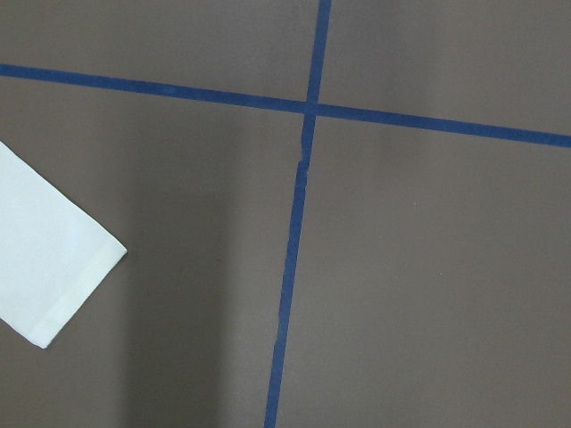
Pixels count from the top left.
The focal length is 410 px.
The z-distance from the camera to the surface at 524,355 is 356 millimeters.
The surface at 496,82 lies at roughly 342 millimeters from the camera.
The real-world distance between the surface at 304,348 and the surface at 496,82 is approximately 276 millimeters.
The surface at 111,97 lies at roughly 347 millimeters from the camera.
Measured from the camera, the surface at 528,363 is 356 millimeters away.
